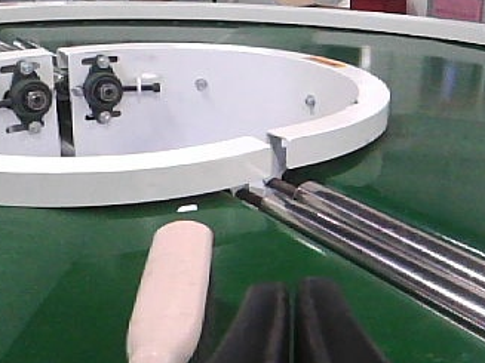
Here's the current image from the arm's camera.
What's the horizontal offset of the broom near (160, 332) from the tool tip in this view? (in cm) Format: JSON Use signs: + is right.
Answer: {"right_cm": -5.9}
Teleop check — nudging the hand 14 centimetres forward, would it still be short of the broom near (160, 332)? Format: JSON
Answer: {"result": true}
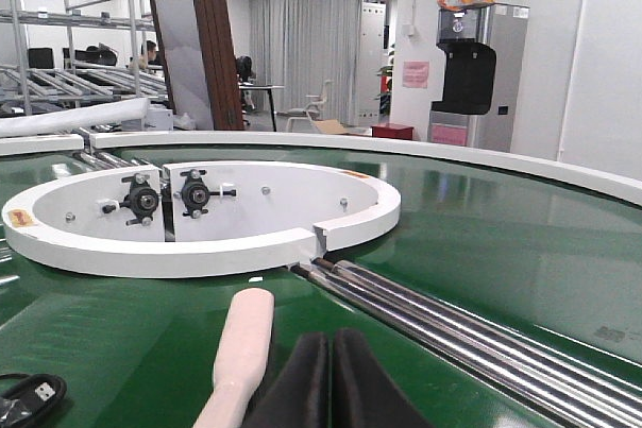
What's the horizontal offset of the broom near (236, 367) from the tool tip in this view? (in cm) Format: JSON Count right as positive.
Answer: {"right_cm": -5.9}
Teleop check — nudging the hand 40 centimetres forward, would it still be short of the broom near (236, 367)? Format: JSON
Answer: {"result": false}
